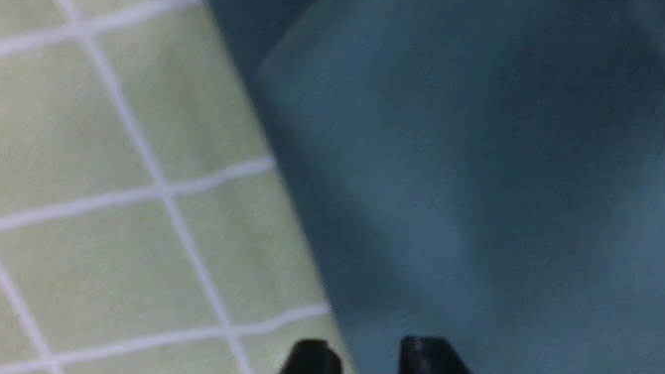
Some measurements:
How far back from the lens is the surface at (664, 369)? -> I'd estimate 20.0 cm.
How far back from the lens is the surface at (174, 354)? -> I'd estimate 21.3 cm.
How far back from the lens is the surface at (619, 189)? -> I'd estimate 18.3 cm.
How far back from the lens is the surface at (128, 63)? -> I'd estimate 18.3 cm.
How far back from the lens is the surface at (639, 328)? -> I'd estimate 19.6 cm.
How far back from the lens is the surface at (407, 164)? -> I'd estimate 18.6 cm.
